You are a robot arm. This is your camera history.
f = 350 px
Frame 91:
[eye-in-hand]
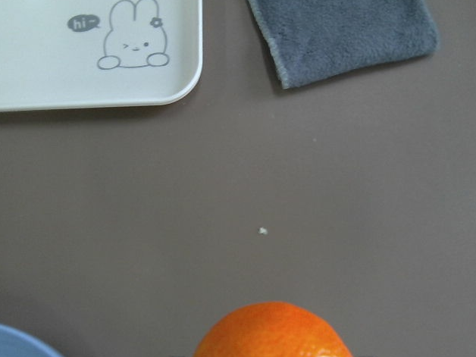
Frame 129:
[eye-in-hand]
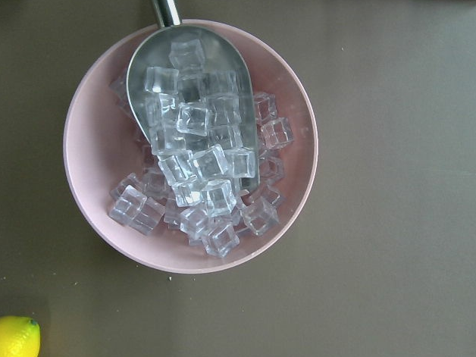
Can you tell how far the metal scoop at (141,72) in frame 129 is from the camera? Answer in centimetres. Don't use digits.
twenty-seven centimetres
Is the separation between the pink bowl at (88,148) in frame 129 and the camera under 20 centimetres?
no
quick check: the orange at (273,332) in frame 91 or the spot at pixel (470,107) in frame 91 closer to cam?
the orange at (273,332) in frame 91
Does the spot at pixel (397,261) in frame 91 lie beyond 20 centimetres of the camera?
yes
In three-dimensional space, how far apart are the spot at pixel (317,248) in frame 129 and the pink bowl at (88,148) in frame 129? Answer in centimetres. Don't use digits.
twenty-five centimetres
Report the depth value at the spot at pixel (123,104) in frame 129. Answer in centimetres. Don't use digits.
thirty-two centimetres
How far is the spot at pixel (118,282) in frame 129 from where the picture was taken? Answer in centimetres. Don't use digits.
thirty-seven centimetres
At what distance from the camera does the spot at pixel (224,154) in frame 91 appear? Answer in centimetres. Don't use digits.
twenty-seven centimetres
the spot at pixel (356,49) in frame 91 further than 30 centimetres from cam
no
